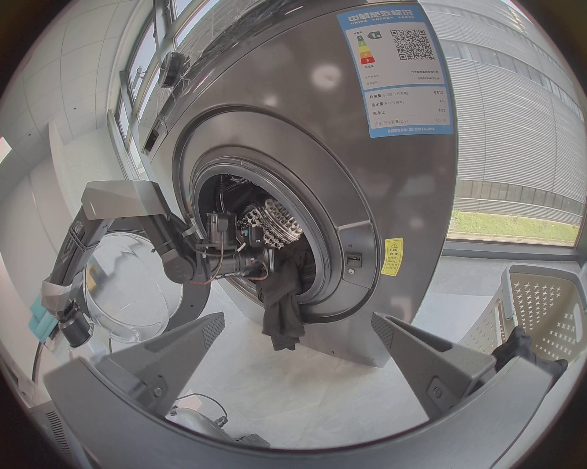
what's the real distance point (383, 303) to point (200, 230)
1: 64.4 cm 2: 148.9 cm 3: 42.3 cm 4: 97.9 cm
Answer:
3
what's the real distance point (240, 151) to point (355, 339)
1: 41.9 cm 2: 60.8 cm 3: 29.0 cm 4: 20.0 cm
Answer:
1
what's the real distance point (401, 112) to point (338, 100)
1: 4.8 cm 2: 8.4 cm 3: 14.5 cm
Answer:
1
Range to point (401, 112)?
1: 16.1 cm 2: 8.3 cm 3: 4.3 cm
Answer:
2
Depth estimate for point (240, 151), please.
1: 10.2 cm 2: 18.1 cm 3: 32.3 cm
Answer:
2
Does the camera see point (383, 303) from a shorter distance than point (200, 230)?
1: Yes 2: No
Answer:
1
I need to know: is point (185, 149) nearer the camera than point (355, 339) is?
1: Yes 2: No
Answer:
1
